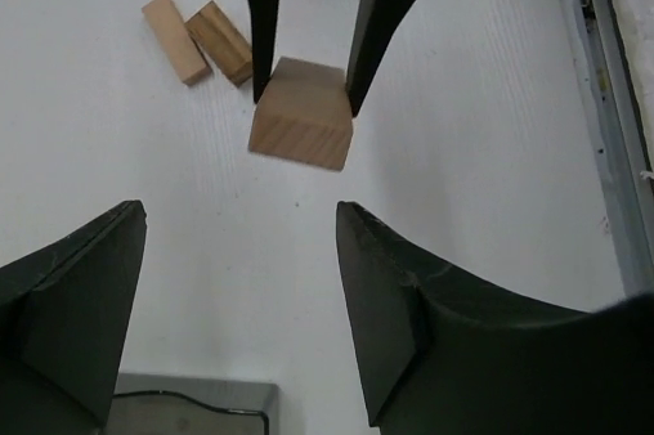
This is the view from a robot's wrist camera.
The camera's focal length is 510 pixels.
Operator: Does the held block appear on the left or right relative to the tool tip? Tell me briefly.
Robot: Going by the photo, right.
Operator: What is the projected distance from the fingertips to the held block along the approach direction? Answer in a sentence.
Robot: I'd say 2.9 cm.
